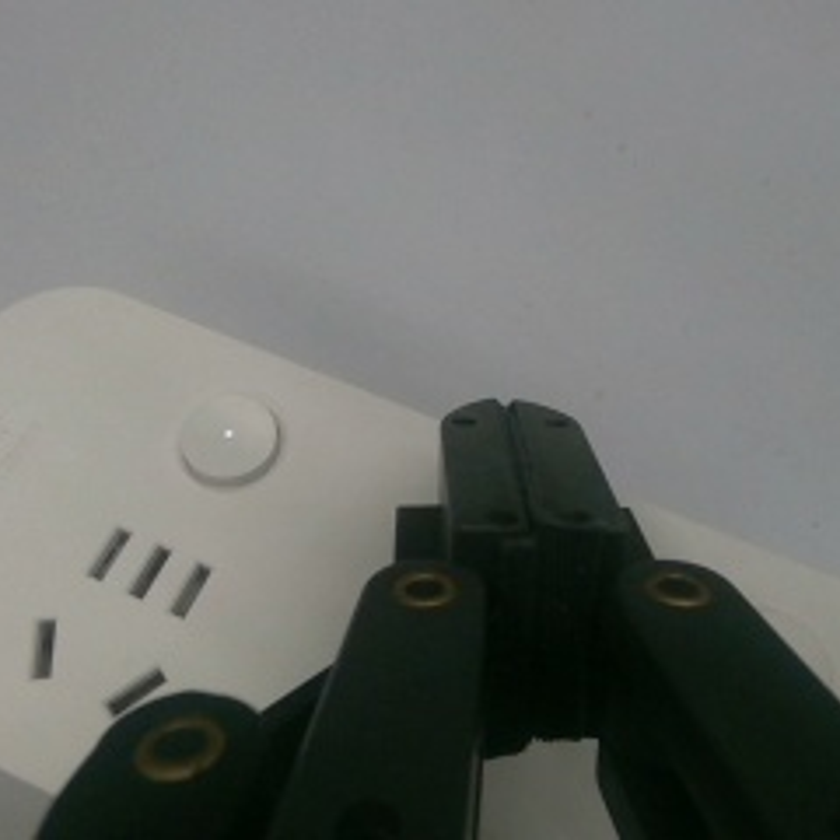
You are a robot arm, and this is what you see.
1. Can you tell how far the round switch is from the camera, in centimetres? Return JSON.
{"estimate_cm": 11.0}
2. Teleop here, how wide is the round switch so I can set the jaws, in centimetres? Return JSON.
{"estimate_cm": 1.4}
